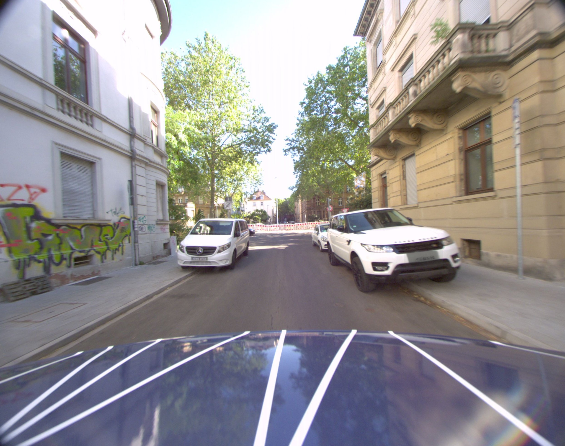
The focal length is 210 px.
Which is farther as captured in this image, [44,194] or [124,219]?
[124,219]

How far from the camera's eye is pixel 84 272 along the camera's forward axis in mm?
6128

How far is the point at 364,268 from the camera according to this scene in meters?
4.01

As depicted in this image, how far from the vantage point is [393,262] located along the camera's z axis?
383 centimetres

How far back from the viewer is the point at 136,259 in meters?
8.13

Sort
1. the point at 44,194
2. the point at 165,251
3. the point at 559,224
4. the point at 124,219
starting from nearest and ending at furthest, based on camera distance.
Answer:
the point at 559,224, the point at 44,194, the point at 124,219, the point at 165,251

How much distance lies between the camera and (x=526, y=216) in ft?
14.4

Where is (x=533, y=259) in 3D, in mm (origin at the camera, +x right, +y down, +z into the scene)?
(5087, 746, 4132)

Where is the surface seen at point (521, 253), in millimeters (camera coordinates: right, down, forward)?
(5030, 656, 4312)

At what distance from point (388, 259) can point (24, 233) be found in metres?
8.01

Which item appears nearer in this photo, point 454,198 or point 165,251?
point 454,198

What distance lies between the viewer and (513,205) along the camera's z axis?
462 cm

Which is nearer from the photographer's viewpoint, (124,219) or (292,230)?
(124,219)

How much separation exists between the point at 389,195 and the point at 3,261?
13.4 meters

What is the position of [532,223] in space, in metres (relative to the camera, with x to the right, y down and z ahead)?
(5.24, 0.01, 4.29)

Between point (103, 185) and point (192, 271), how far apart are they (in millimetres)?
4042

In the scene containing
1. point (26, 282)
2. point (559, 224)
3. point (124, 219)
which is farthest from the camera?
point (124, 219)

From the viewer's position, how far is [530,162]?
14.1 ft

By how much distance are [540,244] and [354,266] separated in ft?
11.8

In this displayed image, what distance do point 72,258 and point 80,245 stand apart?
437 mm

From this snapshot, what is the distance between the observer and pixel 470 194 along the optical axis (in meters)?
6.00

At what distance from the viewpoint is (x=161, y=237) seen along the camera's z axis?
993cm

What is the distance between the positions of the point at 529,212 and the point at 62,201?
1141cm
